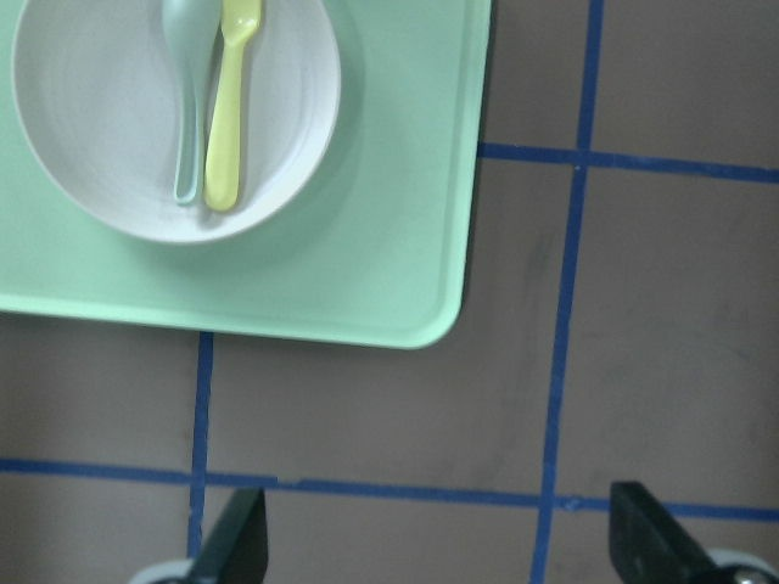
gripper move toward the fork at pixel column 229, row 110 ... Left 11.8 cm, then up 15.4 cm, then forward 21.7 cm.
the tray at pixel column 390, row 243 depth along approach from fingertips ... 22.9 cm.
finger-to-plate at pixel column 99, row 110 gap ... 33.8 cm.
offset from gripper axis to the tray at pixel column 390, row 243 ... Left 1.5 cm, then up 6.8 cm.
